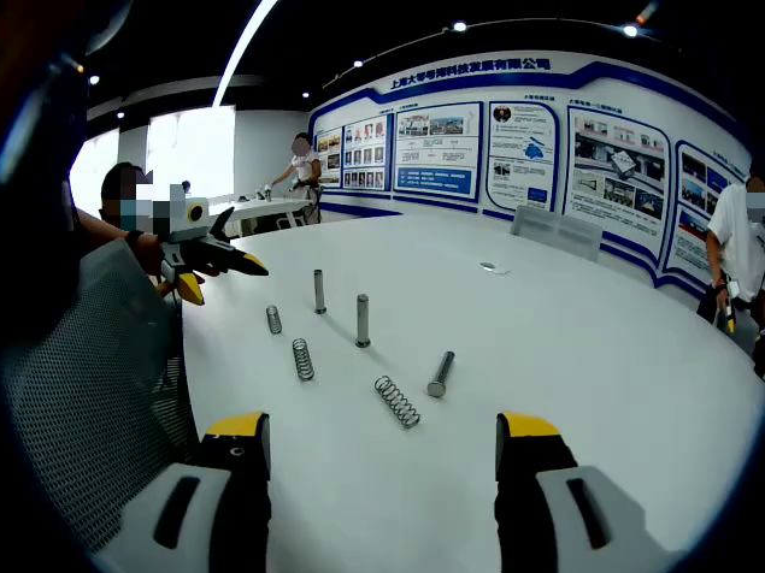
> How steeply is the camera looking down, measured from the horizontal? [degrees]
23
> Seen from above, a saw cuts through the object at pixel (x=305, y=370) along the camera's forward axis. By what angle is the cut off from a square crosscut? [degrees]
68
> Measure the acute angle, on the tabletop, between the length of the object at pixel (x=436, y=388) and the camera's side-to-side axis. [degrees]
69
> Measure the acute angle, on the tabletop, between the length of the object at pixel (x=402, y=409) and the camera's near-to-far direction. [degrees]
27
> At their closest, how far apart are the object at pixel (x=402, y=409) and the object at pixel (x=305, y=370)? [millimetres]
59
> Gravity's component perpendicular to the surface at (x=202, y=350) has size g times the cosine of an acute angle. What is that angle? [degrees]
0
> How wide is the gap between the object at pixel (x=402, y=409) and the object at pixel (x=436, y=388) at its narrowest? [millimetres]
23
